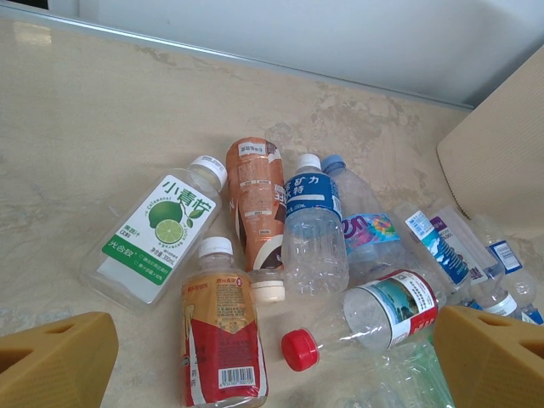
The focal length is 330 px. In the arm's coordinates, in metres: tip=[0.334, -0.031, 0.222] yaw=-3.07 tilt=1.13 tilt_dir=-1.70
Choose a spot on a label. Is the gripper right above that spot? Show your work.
Label: at (154, 240)
Going straight down, the gripper lands at: (161, 396)
Offset right in the picture ≈ -0.033 m
Offset up in the picture ≈ 0.105 m
Picture right, in the arm's axes = (cos(yaw), sin(yaw)) = (cos(-3.07), sin(-3.07)) = (-0.997, -0.072)
Picture up, in the arm's axes = (-sin(yaw), cos(yaw)) = (0.072, -0.997)
Move = offset right · picture right + offset up · picture up = -0.033 · (-0.997, -0.072) + 0.105 · (0.072, -0.997) = (0.040, -0.102) m
New position = tip + move = (0.334, -0.031) + (0.040, -0.102) = (0.374, -0.133) m
Length of the move = √(0.040² + (-0.102)²) = 0.110 m
Lined up (within 0.02 m)? 0.110 ≥ 0.02, so no
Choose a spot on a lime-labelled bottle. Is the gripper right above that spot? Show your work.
Lime-labelled bottle: at (131, 267)
Going straight down, the gripper lands at: (161, 396)
Offset right in the picture ≈ -0.044 m
Offset up in the picture ≈ 0.078 m
Picture right, in the arm's axes = (cos(yaw), sin(yaw)) = (cos(-3.07), sin(-3.07)) = (-0.997, -0.072)
Picture up, in the arm's axes = (-sin(yaw), cos(yaw)) = (0.072, -0.997)
Move = offset right · picture right + offset up · picture up = -0.044 · (-0.997, -0.072) + 0.078 · (0.072, -0.997) = (0.049, -0.075) m
New position = tip + move = (0.334, -0.031) + (0.049, -0.075) = (0.383, -0.106) m
Length of the move = √(0.049² + (-0.075)²) = 0.090 m
Lined up (within 0.02 m)? 0.090 ≥ 0.02, so no
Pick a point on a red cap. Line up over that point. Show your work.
Red cap: at (299, 348)
Going straight down, the gripper lands at: (161, 396)
Offset right in the picture ≈ 0.100 m
Offset up in the picture ≈ 0.038 m
Picture right, in the arm's axes = (cos(yaw), sin(yaw)) = (cos(-3.07), sin(-3.07)) = (-0.997, -0.072)
Picture up, in the arm's axes = (-sin(yaw), cos(yaw)) = (0.072, -0.997)
Move = offset right · picture right + offset up · picture up = 0.100 · (-0.997, -0.072) + 0.038 · (0.072, -0.997) = (-0.097, -0.045) m
New position = tip + move = (0.334, -0.031) + (-0.097, -0.045) = (0.237, -0.076) m
Length of the move = √((-0.097)² + (-0.045)²) = 0.107 m
Lined up to begin with (within 0.02 m)? 0.107 ≥ 0.02, so no
